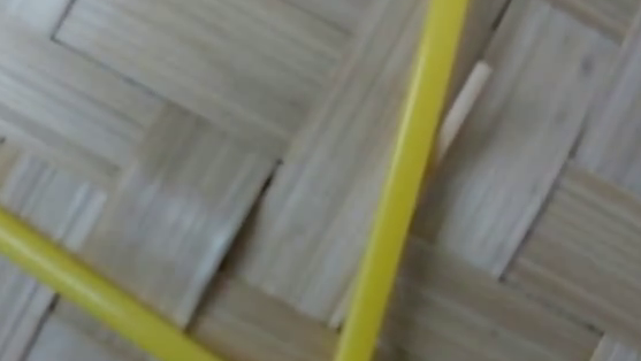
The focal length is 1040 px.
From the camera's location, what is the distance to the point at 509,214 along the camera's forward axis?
12.0 cm

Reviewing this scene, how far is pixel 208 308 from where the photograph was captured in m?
0.12

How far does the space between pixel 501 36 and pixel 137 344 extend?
5.4 cm

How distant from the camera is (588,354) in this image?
0.400 ft

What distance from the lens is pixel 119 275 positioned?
0.388ft

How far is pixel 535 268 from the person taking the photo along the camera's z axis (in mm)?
121

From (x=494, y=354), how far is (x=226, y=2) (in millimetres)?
51

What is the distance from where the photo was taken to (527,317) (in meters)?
0.12

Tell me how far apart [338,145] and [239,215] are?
1.4 cm

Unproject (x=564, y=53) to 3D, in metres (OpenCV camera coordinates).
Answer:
(0.028, -0.014, 0.121)

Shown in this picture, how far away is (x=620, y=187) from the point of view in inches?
4.75

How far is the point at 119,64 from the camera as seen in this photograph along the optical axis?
11.9cm

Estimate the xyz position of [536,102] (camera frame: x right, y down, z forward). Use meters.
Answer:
(0.025, -0.009, 0.121)

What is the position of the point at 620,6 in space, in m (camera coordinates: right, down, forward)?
(0.034, -0.020, 0.122)

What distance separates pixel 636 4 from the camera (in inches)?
4.79

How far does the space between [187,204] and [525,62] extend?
0.137ft
